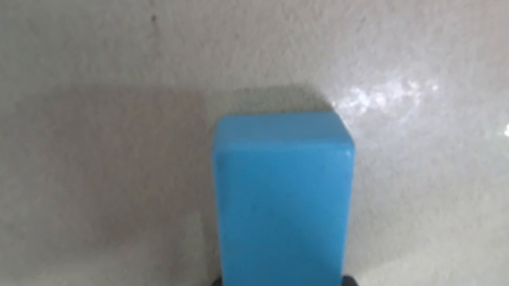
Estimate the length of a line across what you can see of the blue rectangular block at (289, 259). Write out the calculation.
True span ≈ 2.9 cm
Endpoints: (221, 259), (342, 259)
Apparent span = 342 - 221 = 121 px
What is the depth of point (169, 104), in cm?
7.4
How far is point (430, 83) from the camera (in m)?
0.078
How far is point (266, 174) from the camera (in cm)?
6.8
